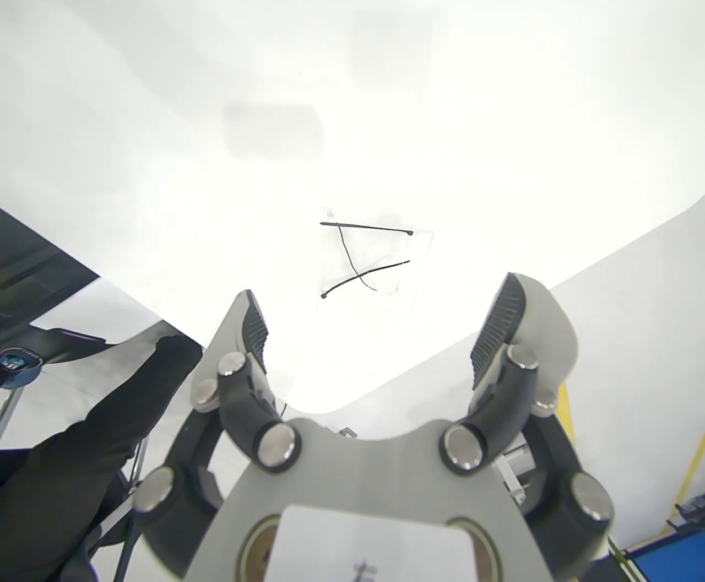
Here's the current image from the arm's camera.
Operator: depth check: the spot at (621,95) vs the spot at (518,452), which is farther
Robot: Ranking the spot at (621,95) and the spot at (518,452) by depth, the farther comes out as the spot at (518,452).
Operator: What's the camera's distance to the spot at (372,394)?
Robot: The camera depth at the spot at (372,394) is 137 cm.
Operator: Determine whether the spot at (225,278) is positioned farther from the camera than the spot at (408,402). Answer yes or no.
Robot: no
